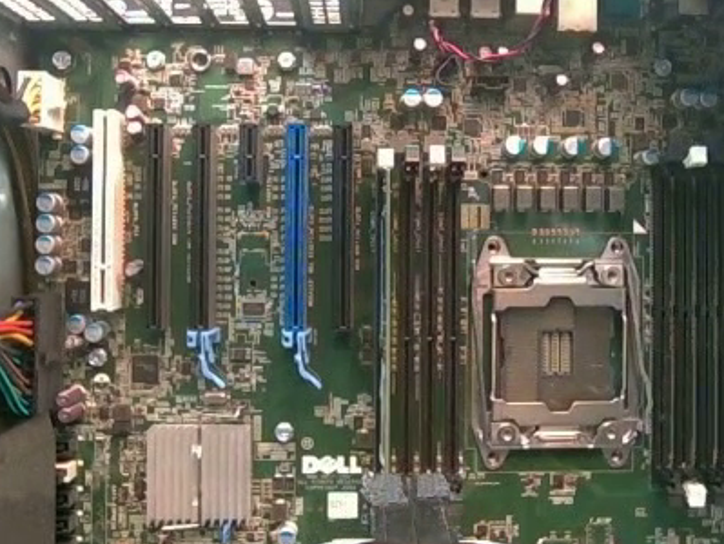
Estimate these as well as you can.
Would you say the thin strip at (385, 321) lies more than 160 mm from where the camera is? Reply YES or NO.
YES
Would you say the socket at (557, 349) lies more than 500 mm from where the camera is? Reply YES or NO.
NO
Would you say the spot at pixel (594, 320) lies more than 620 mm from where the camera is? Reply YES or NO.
NO
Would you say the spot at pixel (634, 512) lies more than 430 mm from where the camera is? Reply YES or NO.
NO
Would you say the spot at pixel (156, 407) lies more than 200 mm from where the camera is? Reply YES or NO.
YES
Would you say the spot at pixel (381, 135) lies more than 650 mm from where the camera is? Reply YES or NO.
NO
